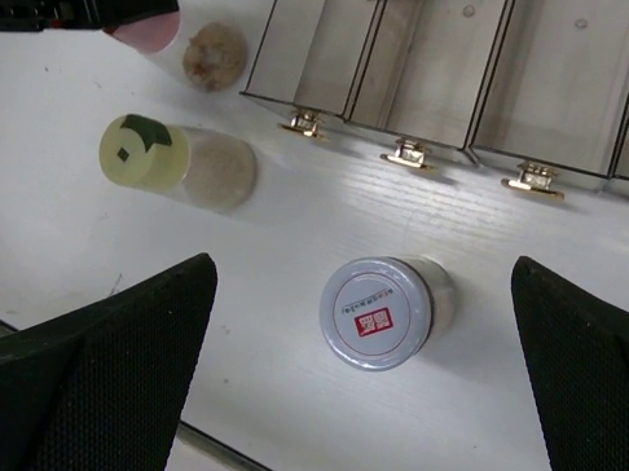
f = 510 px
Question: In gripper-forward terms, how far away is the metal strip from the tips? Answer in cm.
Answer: 1.4

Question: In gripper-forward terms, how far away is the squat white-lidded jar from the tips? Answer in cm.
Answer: 4.9

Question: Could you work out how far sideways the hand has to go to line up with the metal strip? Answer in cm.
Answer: 10.4 left

